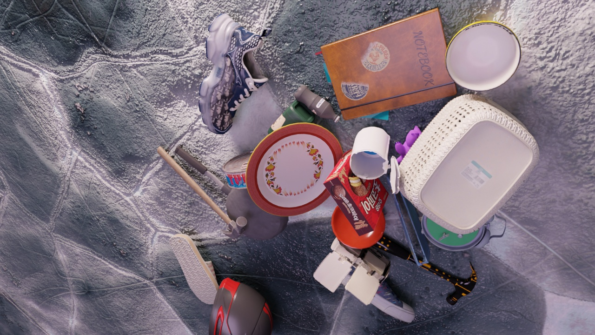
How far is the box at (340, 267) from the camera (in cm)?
98.7
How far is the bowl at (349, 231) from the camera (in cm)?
98.3
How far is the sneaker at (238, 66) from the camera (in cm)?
94.0
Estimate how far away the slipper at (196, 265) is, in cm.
129.7
